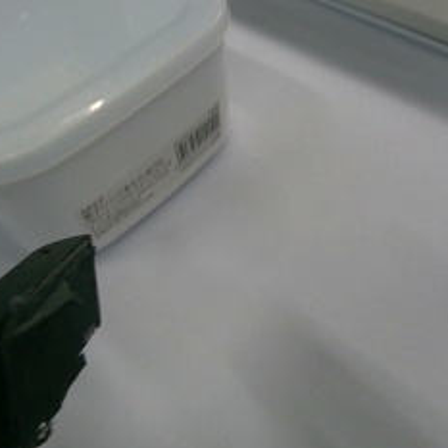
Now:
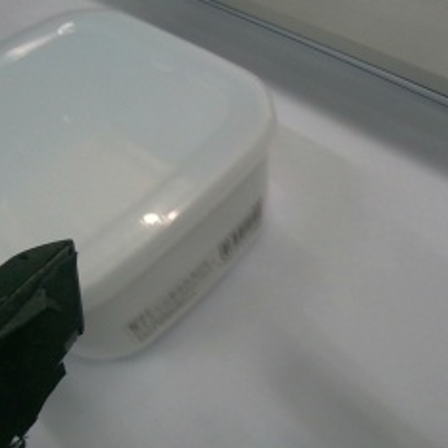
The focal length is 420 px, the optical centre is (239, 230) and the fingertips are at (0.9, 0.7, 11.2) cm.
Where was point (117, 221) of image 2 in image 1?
[61, 99]
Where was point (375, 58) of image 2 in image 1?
out of view
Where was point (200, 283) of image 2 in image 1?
[157, 185]
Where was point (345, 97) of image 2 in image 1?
[307, 30]
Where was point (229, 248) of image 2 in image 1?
[187, 153]
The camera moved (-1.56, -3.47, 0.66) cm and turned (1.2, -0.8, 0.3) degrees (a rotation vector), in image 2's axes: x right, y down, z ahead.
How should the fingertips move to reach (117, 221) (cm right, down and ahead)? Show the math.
Match in image 1: (61, 99)
Lens distortion: small
Corrected for the turn = (61, 99) rotated by (-1.2, 0.8, -0.3) degrees = (68, 110)
Parallax in y = 110 - 221 = -111 px
Pixels from centre = 110 - 230 = -120 px
Depth = (focal length * move down - pixels from centre * move ahead) / parallax = (420 * (-3.47) - (-120) * 0.66) / (-111) = (-1457.4 - (-79.2)) / (-111) = -1378.2 / (-111) = 12.4 cm
Right of the camera = (x - centre x) * depth / focal length = (117 - 239) * 12.4 / 420 = -3.6 cm
Down from the camera = (y - centre y) * depth / focal length = (221 - 230) * 12.4 / 420 = -0.3 cm
Offset = (right, down, depth) - fingertips = (-3.6, -0.3, 12.4) - (0.9, 0.7, 11.2) = (-4.5, -1.0, 1.2) cm
Between the fingers? maybe
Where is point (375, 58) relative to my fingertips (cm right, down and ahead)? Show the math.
Match in image 1: out of view, so can't triangulate
Depth ~ 23.4 cm
Right of the camera = (x - centre x) * depth / focal length = (375 - 239) * 23.4 / 420 = 7.6 cm
Down from the camera = (y - centre y) * depth / focal length = (58 - 230) * 23.4 / 420 = -9.6 cm
Offset = (right, down, depth) - fingertips = (7.6, -9.6, 23.4) - (0.9, 0.7, 11.2) = (6.7, -10.3, 12.2) cm
Between the fingers? no
